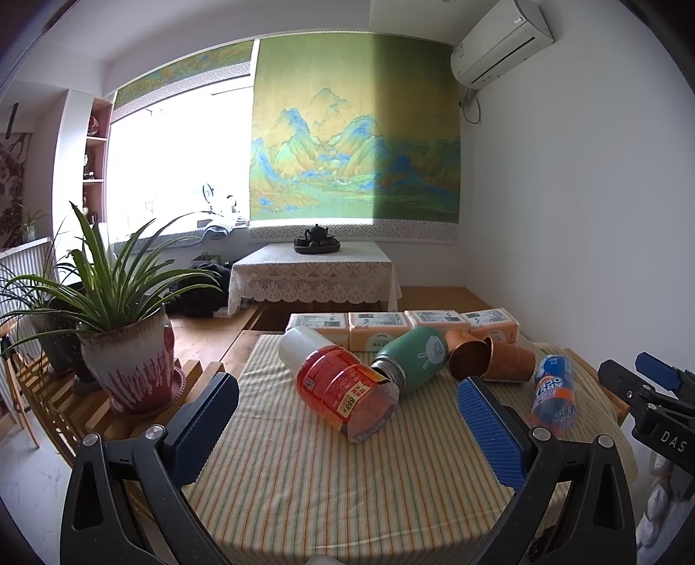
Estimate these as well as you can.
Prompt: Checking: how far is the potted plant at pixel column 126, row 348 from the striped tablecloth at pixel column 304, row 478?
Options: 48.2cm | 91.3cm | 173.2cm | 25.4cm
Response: 25.4cm

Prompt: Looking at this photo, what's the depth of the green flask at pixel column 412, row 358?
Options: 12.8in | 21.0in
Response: 12.8in

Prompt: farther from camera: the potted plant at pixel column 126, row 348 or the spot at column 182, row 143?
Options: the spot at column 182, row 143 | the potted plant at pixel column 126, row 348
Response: the spot at column 182, row 143

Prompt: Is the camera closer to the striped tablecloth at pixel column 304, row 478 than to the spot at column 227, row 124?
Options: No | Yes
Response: Yes

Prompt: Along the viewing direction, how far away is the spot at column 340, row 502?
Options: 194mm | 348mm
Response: 194mm

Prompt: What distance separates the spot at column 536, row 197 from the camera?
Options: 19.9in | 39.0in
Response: 39.0in

